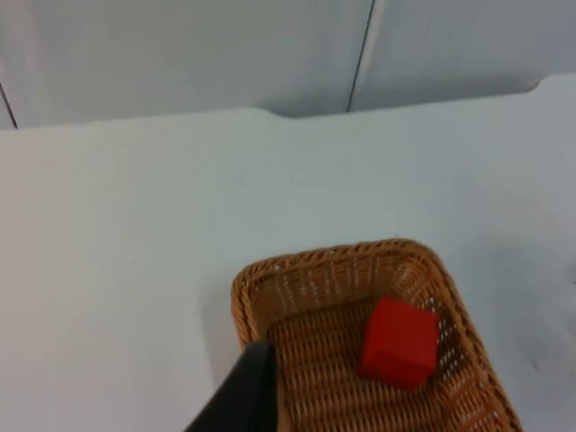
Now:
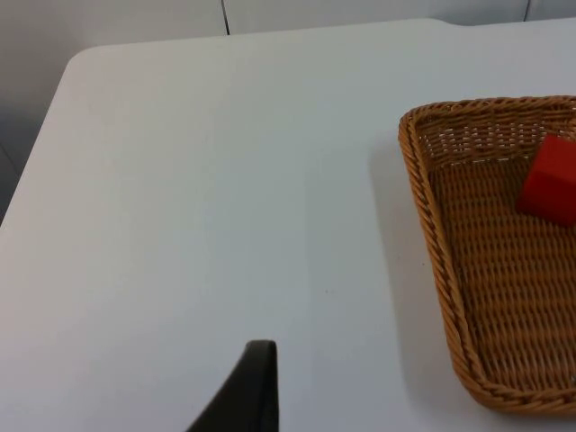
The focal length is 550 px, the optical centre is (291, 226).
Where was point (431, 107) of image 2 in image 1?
[265, 265]
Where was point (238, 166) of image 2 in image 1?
[35, 335]
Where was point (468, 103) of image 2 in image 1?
[302, 257]
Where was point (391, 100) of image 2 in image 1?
[219, 222]
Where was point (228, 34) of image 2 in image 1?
[14, 128]
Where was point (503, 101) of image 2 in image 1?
[337, 251]
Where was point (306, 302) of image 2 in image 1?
out of view
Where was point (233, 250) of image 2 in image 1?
out of view
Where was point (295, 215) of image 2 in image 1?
[114, 406]
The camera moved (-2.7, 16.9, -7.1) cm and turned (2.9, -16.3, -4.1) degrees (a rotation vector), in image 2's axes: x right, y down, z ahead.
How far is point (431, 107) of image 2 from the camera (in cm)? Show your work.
In image 1: (265, 265)
Lens distortion: small
Without the rotation = (265, 265) rotated by (-2.9, 16.3, 4.1) degrees = (420, 298)
Shift in y = 298 − 107 = 191 px
Pixels from centre = 298 − 226 = 72 px
Depth = (focal length × move down − pixels from centre × move ahead) ÷ shift = (550 × 16.9 − 72 × (-7.1)) ÷ 191 = (9295 − (-511.2)) ÷ 191 = 9806.2 ÷ 191 = 51.3 cm
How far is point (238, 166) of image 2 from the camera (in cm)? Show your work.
In image 1: (35, 335)
Lens distortion: small
Without the rotation = (35, 335) rotated by (-2.9, 16.3, 4.1) degrees = (198, 342)
Shift in y = 342 − 166 = 176 px
Pixels from centre = 342 − 226 = 116 px
Depth = (focal length × move down − pixels from centre × move ahead) ÷ shift = (550 × 16.9 − 116 × (-7.1)) ÷ 176 = (9295 − (-823.6)) ÷ 176 = 10118.6 ÷ 176 = 57.5 cm
